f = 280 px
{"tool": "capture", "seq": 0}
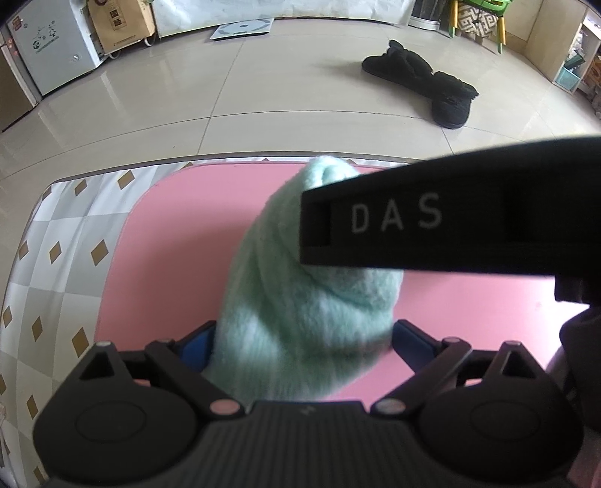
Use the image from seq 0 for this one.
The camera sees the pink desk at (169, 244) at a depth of 180 millimetres.
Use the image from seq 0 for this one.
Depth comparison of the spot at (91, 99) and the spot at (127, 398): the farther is the spot at (91, 99).
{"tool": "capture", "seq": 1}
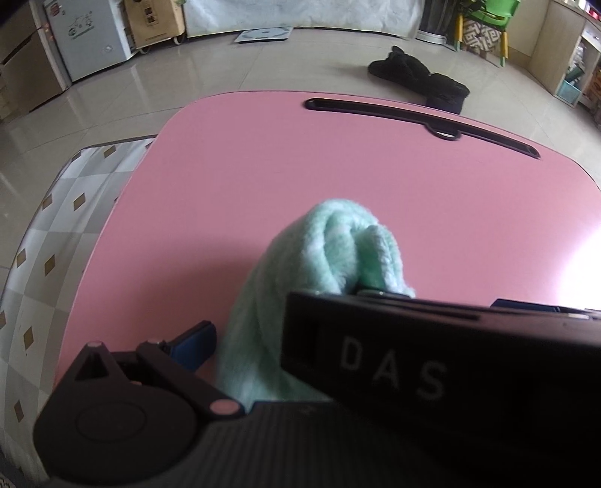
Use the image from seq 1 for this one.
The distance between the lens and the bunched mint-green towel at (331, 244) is 105 millimetres.
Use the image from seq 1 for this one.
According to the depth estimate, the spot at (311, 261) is 100 millimetres from the camera.
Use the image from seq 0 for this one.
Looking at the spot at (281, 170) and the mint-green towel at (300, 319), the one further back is the spot at (281, 170).
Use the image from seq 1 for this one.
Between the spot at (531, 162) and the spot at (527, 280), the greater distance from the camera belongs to the spot at (531, 162).
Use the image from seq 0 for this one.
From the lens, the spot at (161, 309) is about 161 millimetres away.
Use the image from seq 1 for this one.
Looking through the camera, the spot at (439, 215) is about 193 millimetres away.
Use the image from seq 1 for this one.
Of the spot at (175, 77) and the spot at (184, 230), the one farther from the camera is the spot at (175, 77).
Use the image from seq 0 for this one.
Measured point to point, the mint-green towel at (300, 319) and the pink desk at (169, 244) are 123 millimetres apart.
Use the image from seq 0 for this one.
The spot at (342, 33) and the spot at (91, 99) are 1065 millimetres apart.
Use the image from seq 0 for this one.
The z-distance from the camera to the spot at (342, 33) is 868 millimetres.
